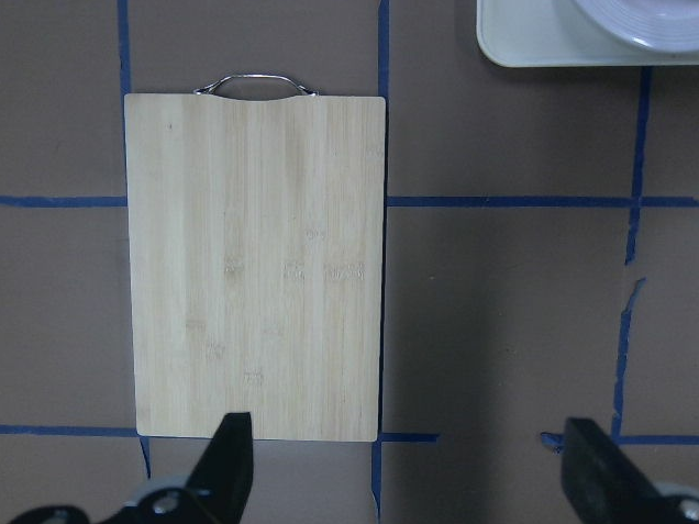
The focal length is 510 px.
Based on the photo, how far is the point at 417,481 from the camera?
52.4cm

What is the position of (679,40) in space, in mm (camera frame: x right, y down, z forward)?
(297, -200, 456)

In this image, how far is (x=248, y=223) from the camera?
1.595 feet

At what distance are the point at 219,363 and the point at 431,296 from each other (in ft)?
0.72

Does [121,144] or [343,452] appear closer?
[121,144]

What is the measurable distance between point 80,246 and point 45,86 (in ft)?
0.51

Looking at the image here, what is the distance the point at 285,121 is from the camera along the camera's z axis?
1.553 feet

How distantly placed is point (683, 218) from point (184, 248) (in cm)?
47.5

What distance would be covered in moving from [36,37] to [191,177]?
193 millimetres

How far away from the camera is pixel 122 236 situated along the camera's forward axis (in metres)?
0.50

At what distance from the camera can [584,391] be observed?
0.50 m

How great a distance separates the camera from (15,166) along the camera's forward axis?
493 millimetres

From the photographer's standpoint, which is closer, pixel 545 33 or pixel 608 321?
pixel 545 33

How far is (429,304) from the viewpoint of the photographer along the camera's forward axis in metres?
0.50

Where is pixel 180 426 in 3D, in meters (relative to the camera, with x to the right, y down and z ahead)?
(-0.171, 0.167, 0.515)

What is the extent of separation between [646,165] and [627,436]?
26.8 cm

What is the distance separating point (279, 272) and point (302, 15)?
23.8 centimetres

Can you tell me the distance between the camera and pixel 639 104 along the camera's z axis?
0.47m

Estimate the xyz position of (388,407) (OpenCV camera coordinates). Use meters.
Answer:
(0.039, 0.147, 0.514)

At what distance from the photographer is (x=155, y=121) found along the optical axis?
0.48 metres

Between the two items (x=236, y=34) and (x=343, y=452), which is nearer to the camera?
(x=236, y=34)
